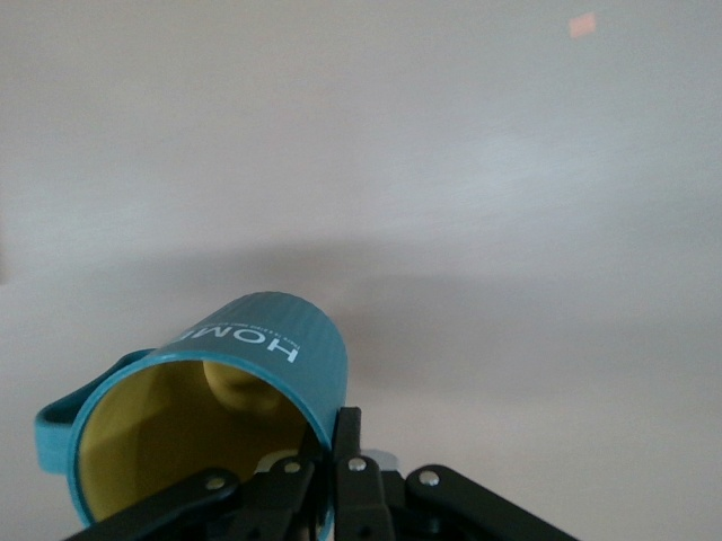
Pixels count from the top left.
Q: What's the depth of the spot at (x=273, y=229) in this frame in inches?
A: It's roughly 11.4 inches from the lens.
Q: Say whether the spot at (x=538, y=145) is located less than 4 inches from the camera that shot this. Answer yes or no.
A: No.
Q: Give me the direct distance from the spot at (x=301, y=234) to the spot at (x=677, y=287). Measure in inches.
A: Around 9.6 inches.
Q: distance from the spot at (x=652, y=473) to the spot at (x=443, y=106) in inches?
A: ~11.0 inches
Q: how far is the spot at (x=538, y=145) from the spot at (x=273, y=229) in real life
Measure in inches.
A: Around 7.0 inches, point to point.
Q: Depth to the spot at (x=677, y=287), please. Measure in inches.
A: That's 10.8 inches.
